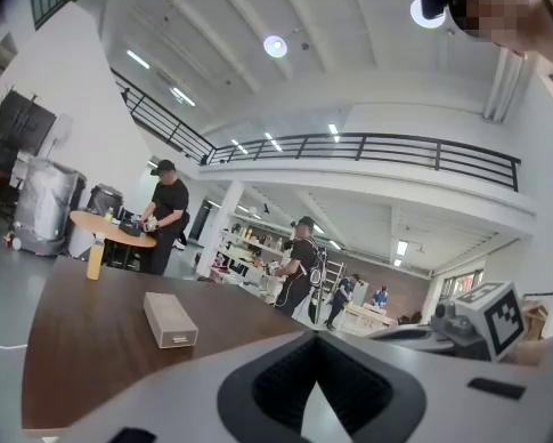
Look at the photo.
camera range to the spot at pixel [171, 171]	191.1cm
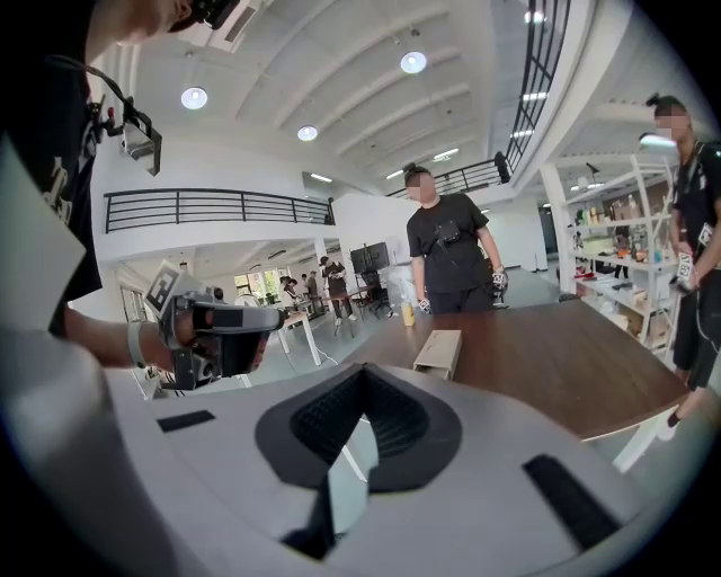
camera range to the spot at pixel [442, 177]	467.5cm
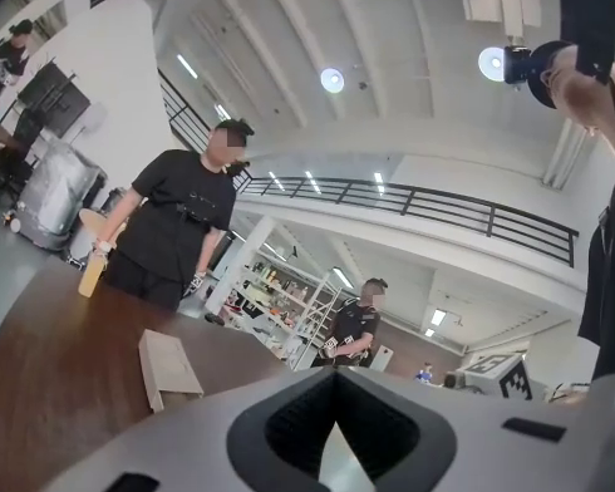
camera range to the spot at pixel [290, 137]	610.7cm
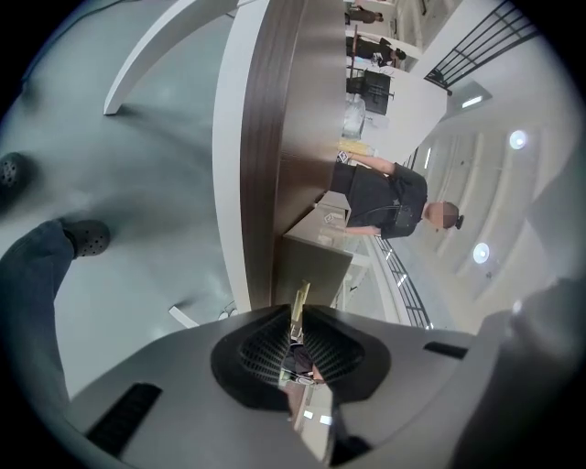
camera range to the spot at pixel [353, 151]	50.9cm
